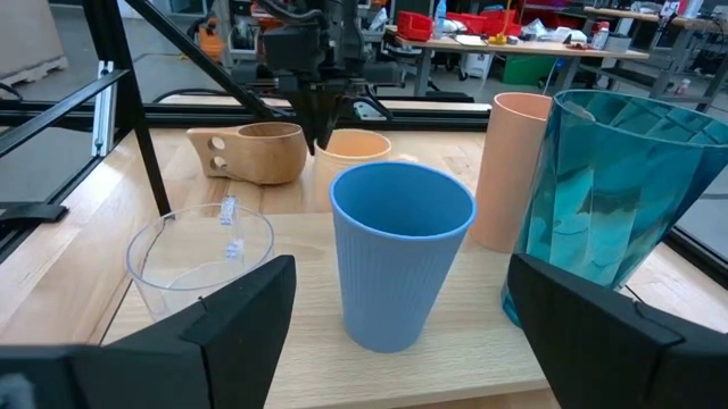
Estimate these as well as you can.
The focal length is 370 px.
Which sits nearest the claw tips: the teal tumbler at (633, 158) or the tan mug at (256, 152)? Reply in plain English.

Should be the teal tumbler.

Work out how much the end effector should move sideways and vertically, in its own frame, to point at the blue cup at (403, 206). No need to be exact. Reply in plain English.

Shift 1 centimeter right and 3 centimeters down.

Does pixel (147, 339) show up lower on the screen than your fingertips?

Yes.

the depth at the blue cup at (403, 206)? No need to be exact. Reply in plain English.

25 centimeters.

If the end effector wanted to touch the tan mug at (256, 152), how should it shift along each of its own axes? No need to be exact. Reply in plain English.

The gripper should go 15 centimeters left, 4 centimeters down and 36 centimeters forward.

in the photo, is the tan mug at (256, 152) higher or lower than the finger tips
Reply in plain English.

In the photo, the tan mug at (256, 152) appears higher than the finger tips.

